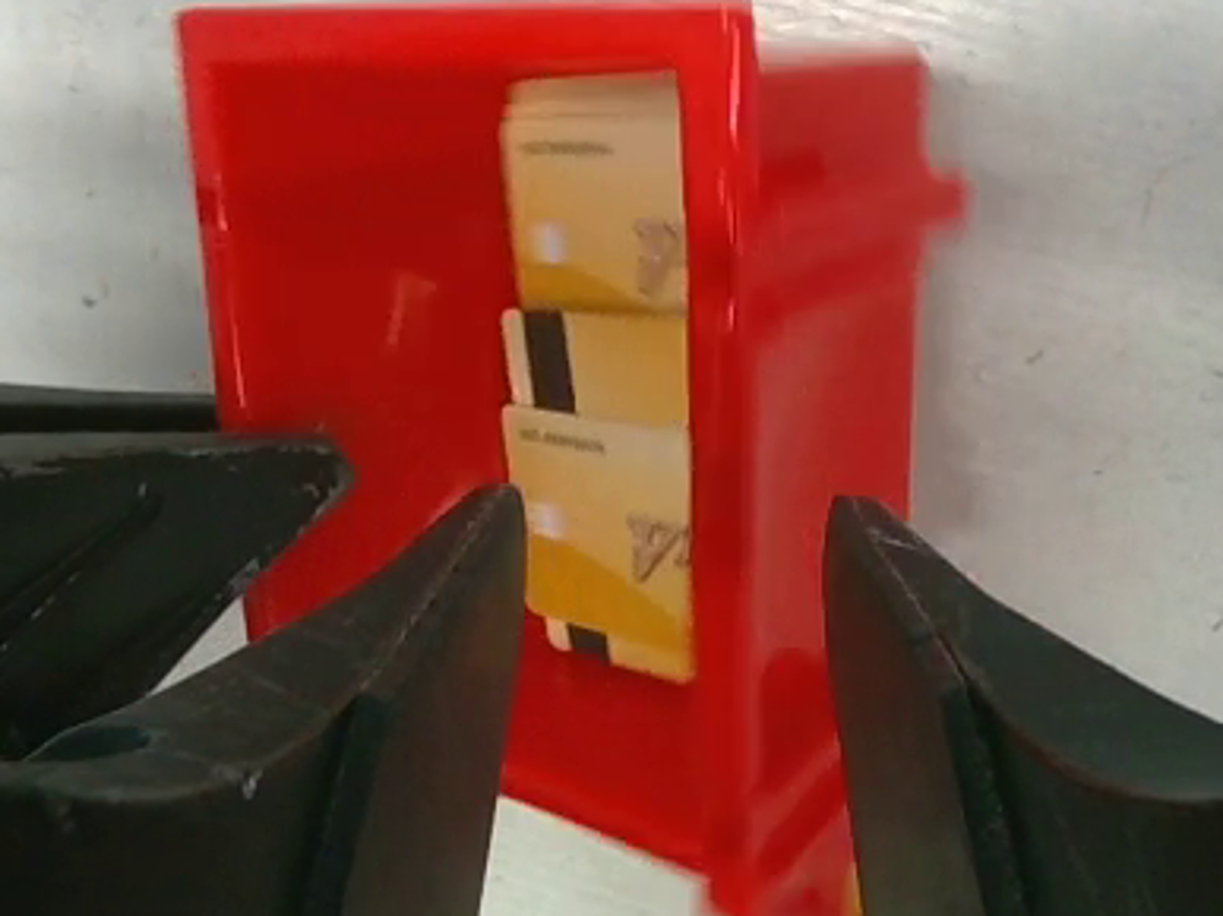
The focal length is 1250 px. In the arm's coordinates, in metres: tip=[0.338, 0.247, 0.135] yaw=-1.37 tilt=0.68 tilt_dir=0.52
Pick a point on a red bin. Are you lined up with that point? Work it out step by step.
Red bin: at (339, 118)
Where the gripper would land, going straight down: (730, 442)
Offset right in the picture: about -0.078 m
Offset up in the picture: about 0.044 m
Picture right, in the arm's axes = (cos(yaw), sin(yaw)) = (cos(-1.37), sin(-1.37)) = (0.199, -0.980)
Picture up, in the arm's axes = (-sin(yaw), cos(yaw)) = (0.980, 0.199)
Move = offset right * picture right + offset up * picture up = -0.078 * (0.199, -0.980) + 0.044 * (0.980, 0.199) = (0.028, 0.085) m
Target = tip + move = (0.338, 0.247) + (0.028, 0.085) = (0.366, 0.332) m
Distance to move = sqrt(0.028^2 + 0.085^2) = 0.089 m
Lined up (within 0.02 m)? 0.089 >= 0.02, so no
